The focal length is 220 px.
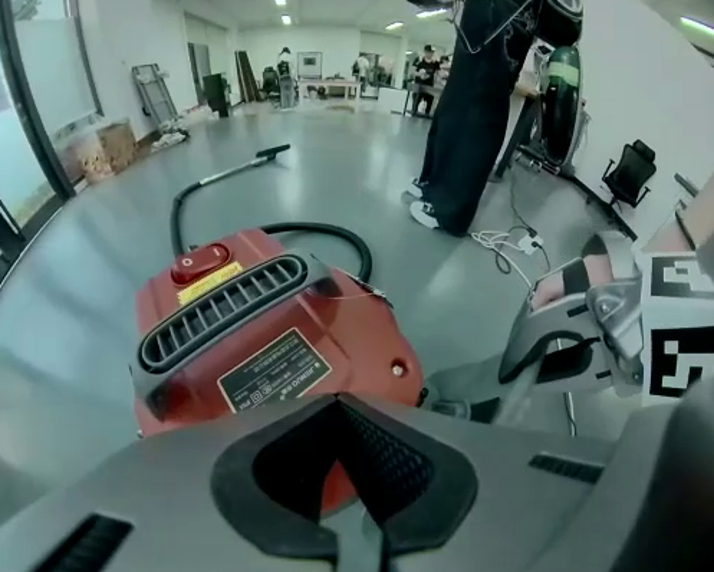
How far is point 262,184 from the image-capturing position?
106.7cm

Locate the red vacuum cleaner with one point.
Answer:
(265,342)

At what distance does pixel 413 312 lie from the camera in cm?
63.6

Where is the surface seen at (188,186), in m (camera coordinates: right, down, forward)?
(-1.019, -0.628, 1.046)

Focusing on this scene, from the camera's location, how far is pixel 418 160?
148.8 centimetres

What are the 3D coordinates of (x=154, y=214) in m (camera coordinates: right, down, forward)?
(-1.074, -0.393, 0.855)

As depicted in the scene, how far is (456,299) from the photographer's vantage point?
68.3 cm

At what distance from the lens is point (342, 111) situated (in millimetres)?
2771

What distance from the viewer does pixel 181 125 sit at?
2.021 meters

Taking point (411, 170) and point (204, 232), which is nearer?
point (204, 232)

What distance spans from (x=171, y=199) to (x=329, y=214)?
3.148ft

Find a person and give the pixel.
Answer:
(473, 97)

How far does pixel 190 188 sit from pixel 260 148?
0.731m

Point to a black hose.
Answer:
[308, 229]

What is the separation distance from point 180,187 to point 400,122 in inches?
104.34

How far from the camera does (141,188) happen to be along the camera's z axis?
3.411 feet

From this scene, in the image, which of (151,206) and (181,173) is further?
(181,173)

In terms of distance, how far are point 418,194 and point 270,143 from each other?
54.05 inches

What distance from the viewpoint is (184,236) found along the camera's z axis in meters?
0.763
